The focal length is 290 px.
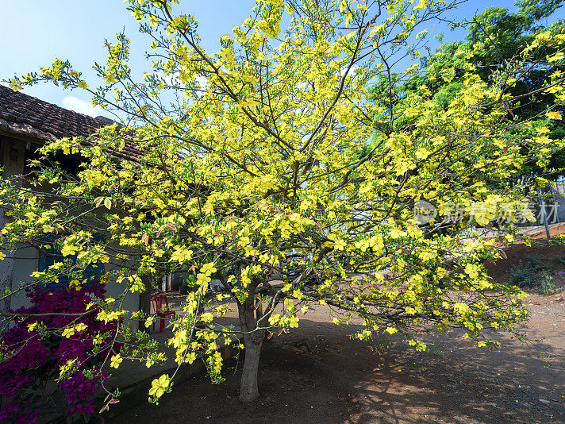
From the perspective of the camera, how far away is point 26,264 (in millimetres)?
4521

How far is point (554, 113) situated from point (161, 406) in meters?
5.87

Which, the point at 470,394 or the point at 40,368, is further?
the point at 470,394

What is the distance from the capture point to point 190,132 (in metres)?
3.73

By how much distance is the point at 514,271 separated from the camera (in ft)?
38.4

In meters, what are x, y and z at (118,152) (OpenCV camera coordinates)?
(-2.64, -0.95, 4.63)

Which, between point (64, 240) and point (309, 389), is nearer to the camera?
point (64, 240)

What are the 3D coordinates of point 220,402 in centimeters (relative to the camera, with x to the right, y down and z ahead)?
(-91, 276, 423)

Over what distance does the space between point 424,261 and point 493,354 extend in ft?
17.9

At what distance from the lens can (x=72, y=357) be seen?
2940 millimetres

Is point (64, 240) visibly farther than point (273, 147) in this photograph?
No

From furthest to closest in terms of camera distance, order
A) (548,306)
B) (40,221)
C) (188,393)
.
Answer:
(548,306) → (188,393) → (40,221)

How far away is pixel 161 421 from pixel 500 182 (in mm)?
5728

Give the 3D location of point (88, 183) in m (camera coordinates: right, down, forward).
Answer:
(-2.09, -0.31, 3.09)

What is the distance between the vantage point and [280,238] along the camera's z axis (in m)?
3.42

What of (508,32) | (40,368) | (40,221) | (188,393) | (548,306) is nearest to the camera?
(40,221)

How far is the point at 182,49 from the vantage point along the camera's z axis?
242cm

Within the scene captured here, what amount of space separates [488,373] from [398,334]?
2236 mm

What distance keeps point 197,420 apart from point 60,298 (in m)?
2.32

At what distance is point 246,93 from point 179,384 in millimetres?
4531

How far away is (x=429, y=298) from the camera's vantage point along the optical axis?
12.4 feet

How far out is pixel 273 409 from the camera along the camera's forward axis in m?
4.07

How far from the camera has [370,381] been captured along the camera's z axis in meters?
4.96
